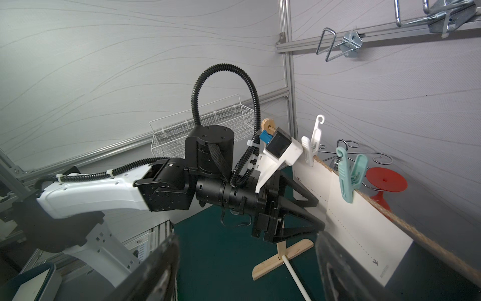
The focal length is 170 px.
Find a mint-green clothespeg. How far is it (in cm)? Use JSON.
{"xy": [349, 177], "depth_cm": 19.1}
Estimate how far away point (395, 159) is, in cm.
51.0
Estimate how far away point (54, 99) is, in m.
0.49
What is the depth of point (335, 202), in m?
0.23
